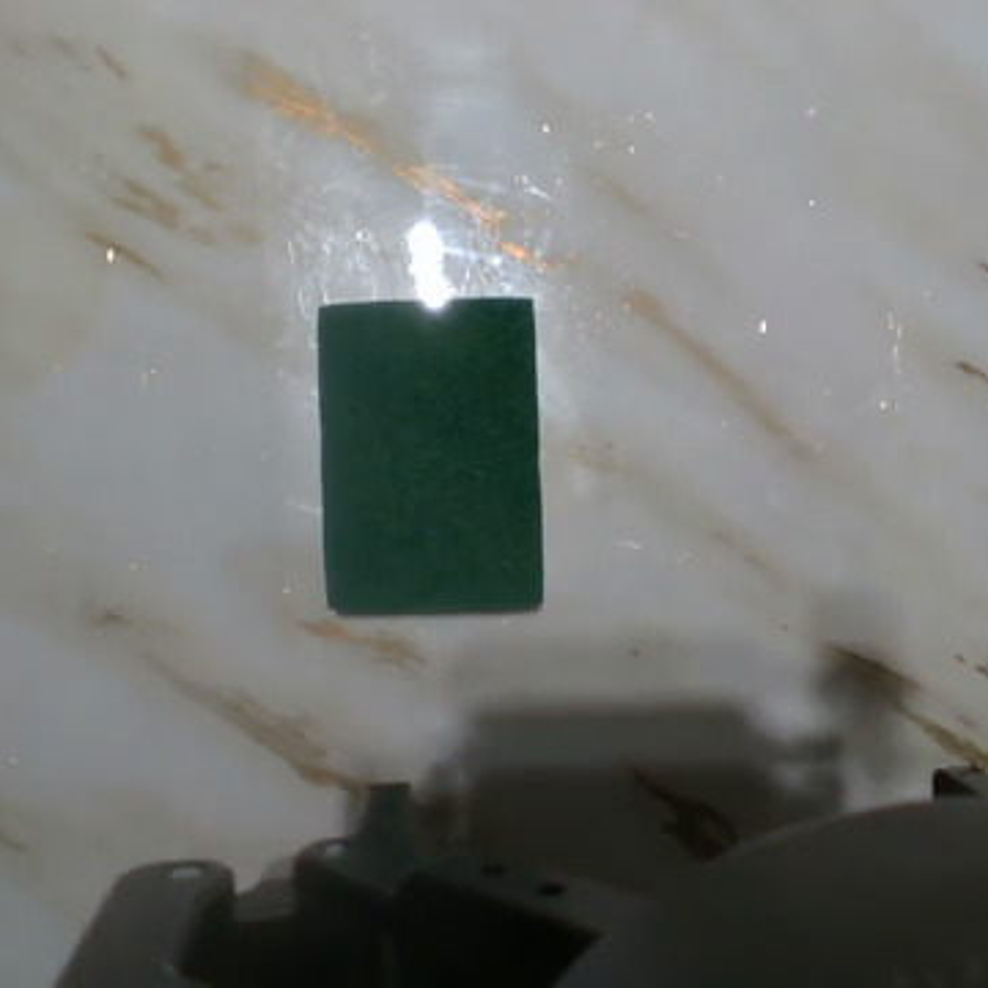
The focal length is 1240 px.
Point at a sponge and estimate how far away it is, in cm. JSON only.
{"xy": [426, 369], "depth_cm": 39.6}
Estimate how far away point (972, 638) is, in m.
0.426
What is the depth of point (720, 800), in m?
0.428
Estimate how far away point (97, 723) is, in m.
0.428
